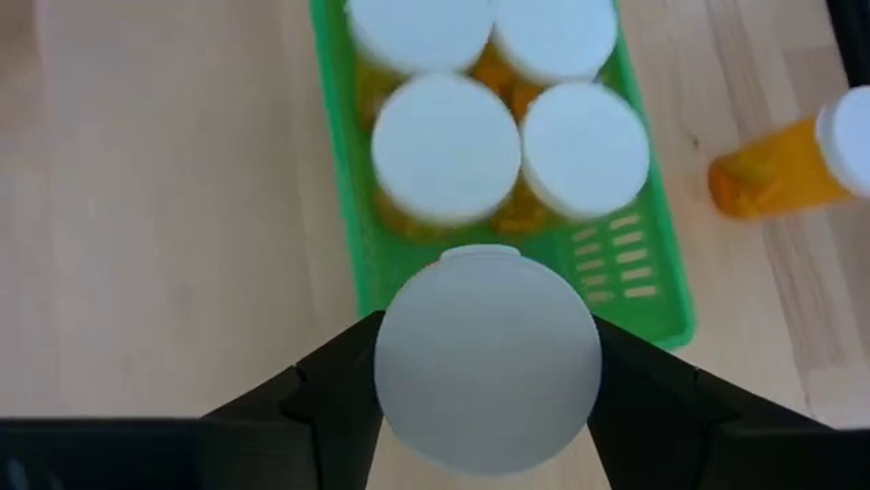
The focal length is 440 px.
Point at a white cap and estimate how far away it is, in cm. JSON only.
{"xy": [487, 347], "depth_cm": 8.8}
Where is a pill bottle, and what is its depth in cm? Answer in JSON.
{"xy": [585, 136], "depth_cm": 14.4}
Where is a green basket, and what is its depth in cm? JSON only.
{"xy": [612, 253], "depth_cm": 17.7}
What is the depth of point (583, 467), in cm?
19.8
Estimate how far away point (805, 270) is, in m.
0.239
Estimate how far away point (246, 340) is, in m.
0.180
